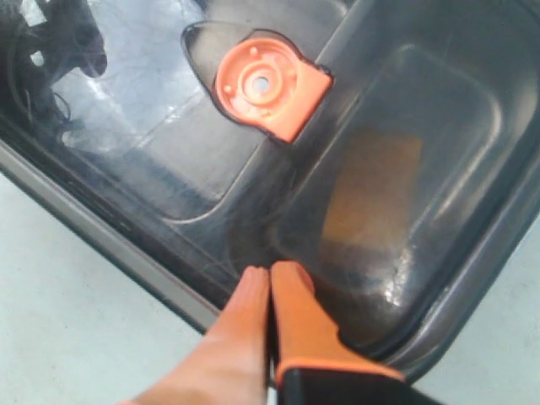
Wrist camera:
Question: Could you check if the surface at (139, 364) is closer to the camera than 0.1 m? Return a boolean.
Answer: false

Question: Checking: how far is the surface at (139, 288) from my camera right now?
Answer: The depth of the surface at (139, 288) is 0.214 m.

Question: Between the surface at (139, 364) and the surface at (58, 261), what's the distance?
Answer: The straight-line distance between the surface at (139, 364) and the surface at (58, 261) is 0.070 m.

